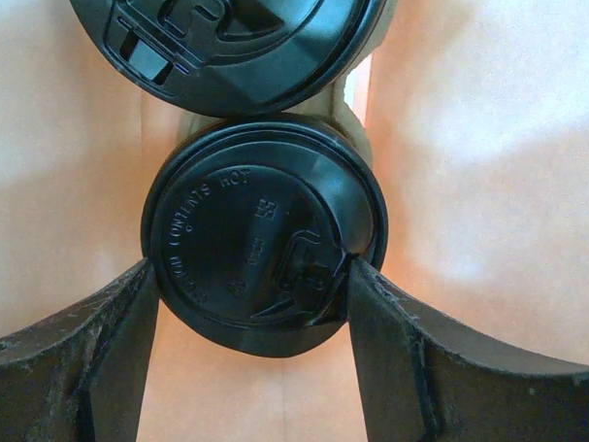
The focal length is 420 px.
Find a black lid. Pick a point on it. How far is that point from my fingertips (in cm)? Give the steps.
Where the fingertips would meet: pixel (255, 269), depth: about 14.9 cm
Black lid: pixel (236, 44), depth: about 11.7 cm
Forward = object depth - fingertip depth = 11.7 - 14.9 = -3.2 cm
Right of the fingertips: about -0.4 cm
Down from the fingertips: about -6.7 cm
Total distance = sqrt(forward^2 + right^2 + down^2) = sqrt((-3.2)^2 + (-0.4)^2 + (-6.7)^2) = 7.4 cm
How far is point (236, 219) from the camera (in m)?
0.134
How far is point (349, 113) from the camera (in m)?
0.164
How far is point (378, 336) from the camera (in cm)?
10.8
